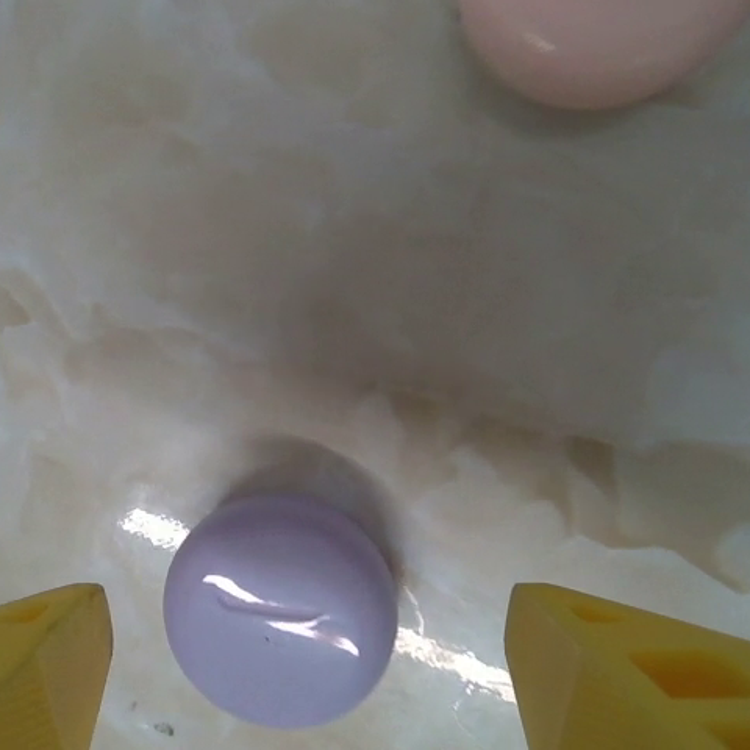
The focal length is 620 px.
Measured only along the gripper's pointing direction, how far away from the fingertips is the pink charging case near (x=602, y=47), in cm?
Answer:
Roughly 4.1 cm.
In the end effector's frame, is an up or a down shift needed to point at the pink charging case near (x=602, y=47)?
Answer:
Up.
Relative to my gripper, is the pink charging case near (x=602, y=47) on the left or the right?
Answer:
Right.
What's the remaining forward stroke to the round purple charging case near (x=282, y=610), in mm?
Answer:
Roughly 20 mm.
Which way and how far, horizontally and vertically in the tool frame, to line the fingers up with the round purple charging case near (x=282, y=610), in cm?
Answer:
0.5 cm to the left / 2.0 cm down.
